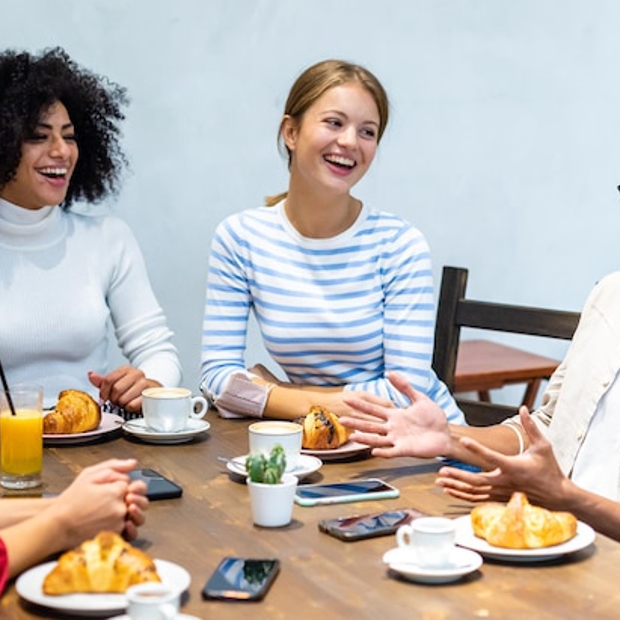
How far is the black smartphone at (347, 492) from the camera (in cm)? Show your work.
Edge pixels: (295, 496), (396, 488)
Actual size parallel to the image plane ≈ 13.9 cm
Size in the image = sqrt((396 - 295)^2 + (496 - 488)^2) = 101 px
Focal length ≈ 1170 px
Depth = focal length * actual size / size in the image = 1170 * 13.9 / 101 = 161.0 cm
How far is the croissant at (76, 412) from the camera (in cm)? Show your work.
Edge pixels: (43, 416), (102, 416)
Actual size parallel to the image plane ≈ 9.4 cm
Size in the image = 102 - 43 = 59 px
Depth = focal length * actual size / size in the image = 1170 * 9.4 / 59 = 186.4 cm
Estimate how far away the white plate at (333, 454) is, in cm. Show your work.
Edge pixels: (301, 453), (370, 449)
Actual size parallel to the image plane ≈ 10.8 cm
Size in the image = sqrt((370 - 301)^2 + (453 - 449)^2) = 69 px
Depth = focal length * actual size / size in the image = 1170 * 10.8 / 69 = 183.1 cm
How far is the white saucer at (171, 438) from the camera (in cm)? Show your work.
Edge pixels: (122, 429), (209, 429)
Actual size parallel to the image plane ≈ 14.3 cm
Size in the image = 209 - 122 = 87 px
Depth = focal length * actual size / size in the image = 1170 * 14.3 / 87 = 192.3 cm
